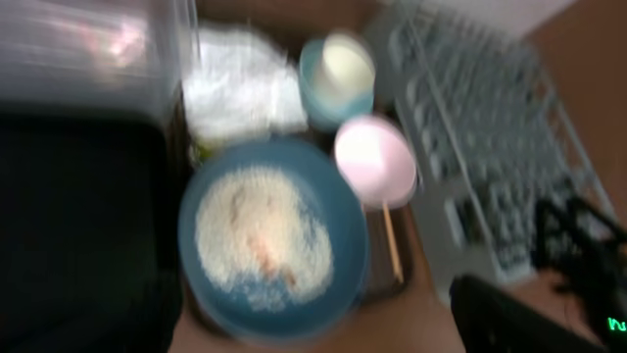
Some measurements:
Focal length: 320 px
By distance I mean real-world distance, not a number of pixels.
### what is distance between the spot at x=409, y=68 and the spot at x=412, y=318
Round it. Write numbers in words.
thirty-six centimetres

### what is distance between the spot at x=63, y=204 and the spot at x=16, y=320
Round it. Write numbers in words.
nine centimetres

### what is distance between the spot at x=270, y=125 and the spot at x=310, y=61
Round it. Write numbers in words.
eleven centimetres

### What's the range from the camera to the spot at x=409, y=68? Round it. Write numbers in words.
forty-eight centimetres

### Between the spot at x=593, y=177 and the spot at x=412, y=318, which is further from where the shot was taken?
the spot at x=593, y=177

### So which is further, the spot at x=270, y=125 or the spot at x=63, y=204?
the spot at x=270, y=125

### Which has the larger depth value, the spot at x=310, y=61 or the spot at x=16, y=320?
the spot at x=310, y=61

